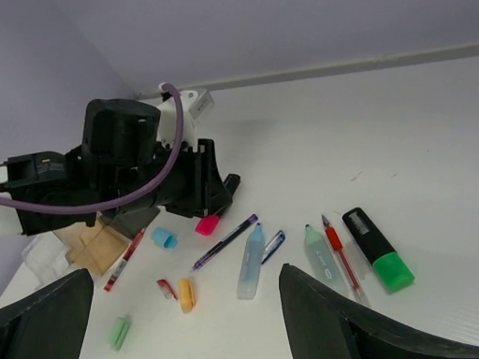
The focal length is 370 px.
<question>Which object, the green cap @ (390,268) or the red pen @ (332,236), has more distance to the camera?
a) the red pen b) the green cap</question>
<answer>a) the red pen</answer>
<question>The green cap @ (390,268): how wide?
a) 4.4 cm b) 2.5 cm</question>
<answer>b) 2.5 cm</answer>
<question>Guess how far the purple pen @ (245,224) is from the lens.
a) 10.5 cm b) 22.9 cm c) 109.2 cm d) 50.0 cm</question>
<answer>d) 50.0 cm</answer>
